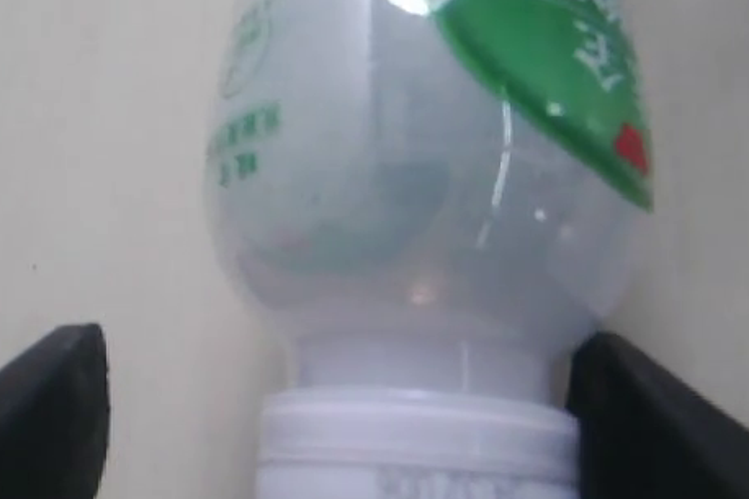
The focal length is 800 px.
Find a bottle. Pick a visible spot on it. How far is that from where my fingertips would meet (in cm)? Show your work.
Where the fingertips would meet: pixel (350, 386), depth ≈ 12.0 cm
Bottle: pixel (358, 192), depth ≈ 9.2 cm
Forward = object depth − fingertip depth = 9.2 − 12.0 = -2.8 cm
Right of the fingertips ≈ 0.1 cm
Down from the fingertips ≈ -2.9 cm
Straight-line distance = √(forward² + right² + down²) = √((-2.8)² + 0.1² + (-2.9)²) = 4.0 cm
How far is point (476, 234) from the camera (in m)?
0.091
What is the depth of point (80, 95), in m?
0.202
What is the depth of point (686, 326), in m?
0.131
